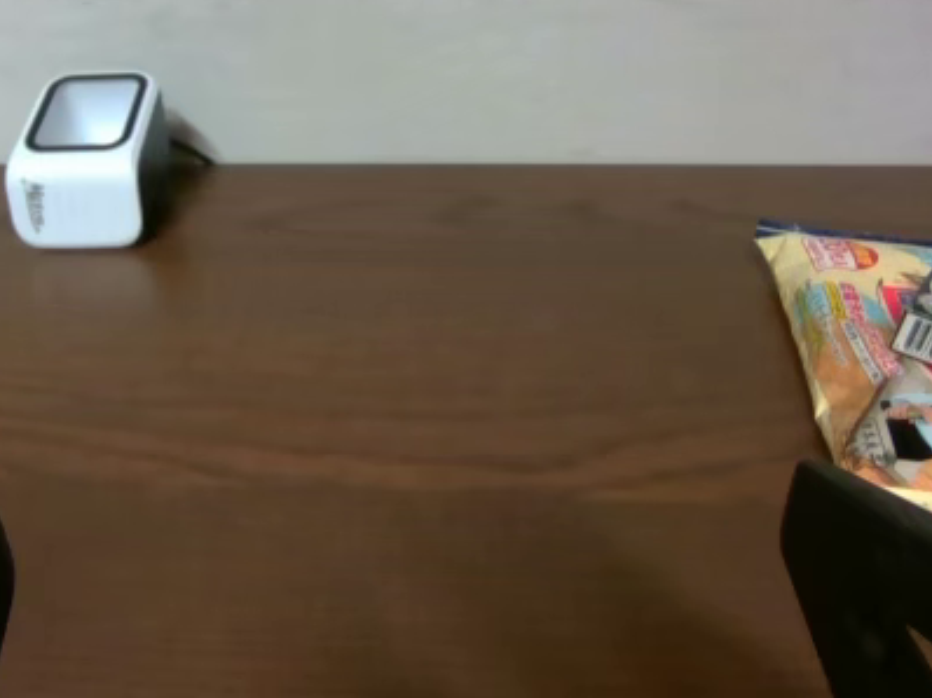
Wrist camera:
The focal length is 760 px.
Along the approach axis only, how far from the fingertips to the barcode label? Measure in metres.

0.211 metres

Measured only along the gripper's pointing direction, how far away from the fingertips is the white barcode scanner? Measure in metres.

0.396 metres

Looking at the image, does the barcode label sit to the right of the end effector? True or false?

true

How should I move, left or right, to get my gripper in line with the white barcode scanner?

left

